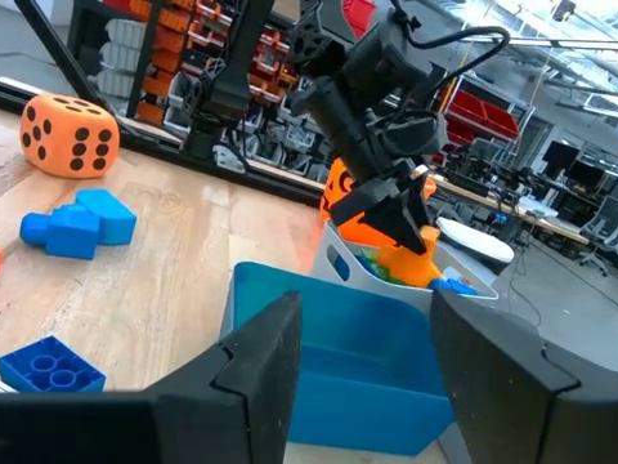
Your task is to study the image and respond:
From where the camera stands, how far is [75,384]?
0.240 metres

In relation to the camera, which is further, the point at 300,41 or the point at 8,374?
the point at 300,41

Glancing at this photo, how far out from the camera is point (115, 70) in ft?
8.335

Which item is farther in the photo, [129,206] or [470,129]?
[470,129]

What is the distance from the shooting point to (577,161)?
4.630 m

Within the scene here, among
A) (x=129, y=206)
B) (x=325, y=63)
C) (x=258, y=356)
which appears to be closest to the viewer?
(x=258, y=356)

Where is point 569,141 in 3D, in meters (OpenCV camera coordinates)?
(2.959, -1.030, 4.605)

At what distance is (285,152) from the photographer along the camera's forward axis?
2.301 m

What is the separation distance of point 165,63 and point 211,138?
2032 mm

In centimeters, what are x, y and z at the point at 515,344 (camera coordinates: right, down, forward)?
(3.6, 1.9, 7.0)

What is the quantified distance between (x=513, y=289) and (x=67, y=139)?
11.518ft

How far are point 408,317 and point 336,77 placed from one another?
24.8 centimetres

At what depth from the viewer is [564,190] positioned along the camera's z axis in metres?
4.713

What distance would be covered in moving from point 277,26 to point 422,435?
2.098 m

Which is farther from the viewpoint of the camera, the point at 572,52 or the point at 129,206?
the point at 572,52

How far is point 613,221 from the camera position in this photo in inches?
184.28

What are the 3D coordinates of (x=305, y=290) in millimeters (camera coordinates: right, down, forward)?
(-2, 52, 368)

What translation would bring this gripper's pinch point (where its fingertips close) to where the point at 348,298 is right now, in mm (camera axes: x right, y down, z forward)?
(21, 41, 269)

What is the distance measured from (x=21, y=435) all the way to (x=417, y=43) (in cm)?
41.7

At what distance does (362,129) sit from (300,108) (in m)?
0.079

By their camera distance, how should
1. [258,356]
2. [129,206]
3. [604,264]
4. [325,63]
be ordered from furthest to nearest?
[604,264] > [129,206] > [325,63] > [258,356]

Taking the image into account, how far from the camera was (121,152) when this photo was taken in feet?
2.092

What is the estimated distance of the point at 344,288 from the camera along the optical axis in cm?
37.4

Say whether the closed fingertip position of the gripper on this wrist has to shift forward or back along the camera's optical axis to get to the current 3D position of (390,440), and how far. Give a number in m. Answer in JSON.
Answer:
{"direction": "forward", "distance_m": 0.182}

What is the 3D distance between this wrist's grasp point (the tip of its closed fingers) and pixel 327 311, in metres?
0.276

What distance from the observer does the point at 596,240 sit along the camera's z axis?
4.784 m

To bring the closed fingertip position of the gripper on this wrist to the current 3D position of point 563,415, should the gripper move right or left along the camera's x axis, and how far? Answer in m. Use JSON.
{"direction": "right", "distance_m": 0.019}
